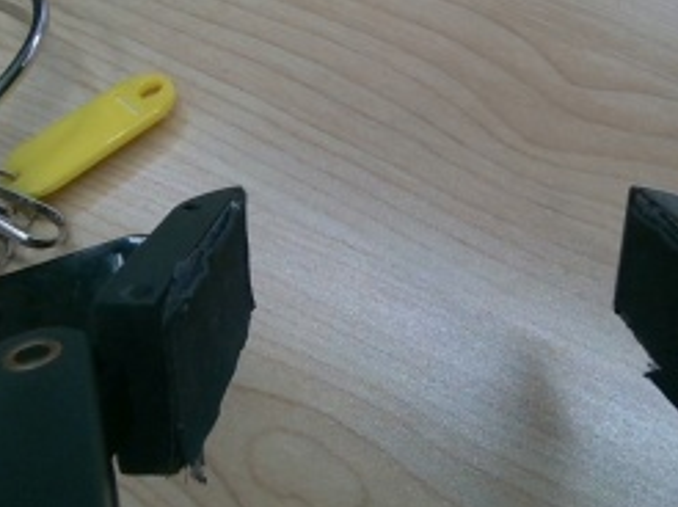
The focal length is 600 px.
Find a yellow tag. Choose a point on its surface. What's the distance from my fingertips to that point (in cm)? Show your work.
Where the fingertips would meet: at (429, 227), depth ≈ 11.2 cm
Yellow tag: at (122, 114), depth ≈ 15.3 cm
Ahead = object depth − fingertip depth = 15.3 − 11.2 = 4.1 cm
Right of the fingertips ≈ -7.5 cm
Down from the fingertips ≈ -2.6 cm
Straight-line distance = √(ahead² + right² + down²) = √(4.1² + (-7.5)² + (-2.6)²) = 8.9 cm
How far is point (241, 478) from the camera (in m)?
0.116
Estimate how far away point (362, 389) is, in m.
0.125
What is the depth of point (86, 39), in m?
0.174
